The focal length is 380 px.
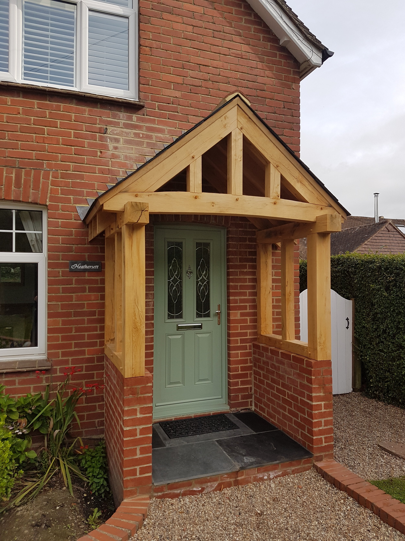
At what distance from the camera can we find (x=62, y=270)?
4234mm

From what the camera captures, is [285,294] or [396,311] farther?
[396,311]

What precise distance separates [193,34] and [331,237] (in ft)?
53.2

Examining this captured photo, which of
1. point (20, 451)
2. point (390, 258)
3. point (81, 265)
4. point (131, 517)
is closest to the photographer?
point (131, 517)

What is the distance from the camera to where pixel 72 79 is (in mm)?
4512

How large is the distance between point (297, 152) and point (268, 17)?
1829 millimetres

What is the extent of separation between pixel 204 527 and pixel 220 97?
4.73 m

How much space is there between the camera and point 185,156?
3449 millimetres

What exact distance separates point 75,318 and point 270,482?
260 cm

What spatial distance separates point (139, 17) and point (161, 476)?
5099 mm

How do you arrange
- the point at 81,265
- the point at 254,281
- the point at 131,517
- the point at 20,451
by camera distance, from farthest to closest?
the point at 254,281, the point at 81,265, the point at 20,451, the point at 131,517

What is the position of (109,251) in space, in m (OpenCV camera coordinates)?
(-1.03, -0.20, 4.21)

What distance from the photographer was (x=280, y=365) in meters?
4.40

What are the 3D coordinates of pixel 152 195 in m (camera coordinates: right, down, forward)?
(-0.44, -0.65, 3.33)

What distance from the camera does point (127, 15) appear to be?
4750 millimetres

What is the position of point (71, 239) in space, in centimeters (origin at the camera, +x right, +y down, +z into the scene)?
(-147, -35, 427)

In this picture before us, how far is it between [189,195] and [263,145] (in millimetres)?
935

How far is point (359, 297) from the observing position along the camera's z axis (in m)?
6.58

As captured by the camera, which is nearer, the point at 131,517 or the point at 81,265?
the point at 131,517

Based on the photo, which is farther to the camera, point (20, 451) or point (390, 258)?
point (390, 258)

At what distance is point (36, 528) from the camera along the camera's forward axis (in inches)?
120

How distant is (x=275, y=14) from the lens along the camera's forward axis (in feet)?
16.6

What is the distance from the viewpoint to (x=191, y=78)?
4.89 m
